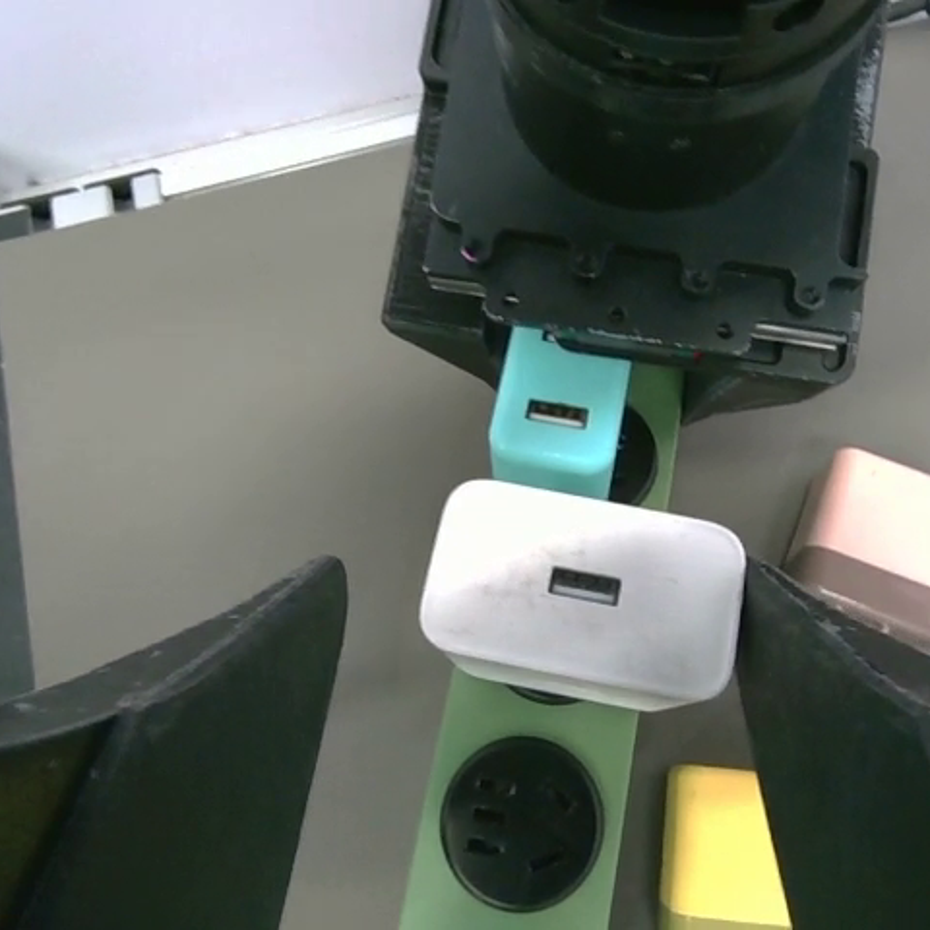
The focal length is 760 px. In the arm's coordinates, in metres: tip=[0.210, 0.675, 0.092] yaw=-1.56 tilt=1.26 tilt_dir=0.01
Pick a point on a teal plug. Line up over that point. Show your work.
Teal plug: at (557, 442)
Where the gripper would land: (534, 574)
Error right in the picture ≈ 0.003 m
Error up in the picture ≈ 0.025 m
Picture right, in the arm's axes = (cos(yaw), sin(yaw)) = (cos(-1.56), sin(-1.56)) = (0.011, -1.000)
Picture up, in the arm's axes = (-sin(yaw), cos(yaw)) = (1.000, 0.011)
Move = error right × picture right + error up × picture up = 0.003 × (0.011, -1.000) + 0.025 × (1.000, 0.011) = (0.025, -0.003) m
Target = tip + move = (0.210, 0.675) + (0.025, -0.003) = (0.235, 0.672) m
Length of the move = √(0.025² + (-0.003)²) = 0.025 m
Lined up before the move (within 0.02 m)? 0.025 ≥ 0.02, so no
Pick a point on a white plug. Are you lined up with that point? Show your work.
White plug: at (582, 591)
Where the gripper would land: (534, 574)
Error right in the picture ≈ 0.007 m
Error up in the picture ≈ -0.008 m
Picture right, in the arm's axes = (cos(yaw), sin(yaw)) = (cos(-1.56), sin(-1.56)) = (0.011, -1.000)
Picture up, in the arm's axes = (-sin(yaw), cos(yaw)) = (1.000, 0.011)
Move = error right × picture right + error up × picture up = 0.007 × (0.011, -1.000) + (-0.008) × (1.000, 0.011) = (-0.008, -0.007) m
Target = tip + move = (0.210, 0.675) + (-0.008, -0.007) = (0.202, 0.668) m
Length of the move = √((-0.008)² + (-0.007)²) = 0.011 m
Lined up (within 0.02 m)? 0.011 < 0.02, so yes
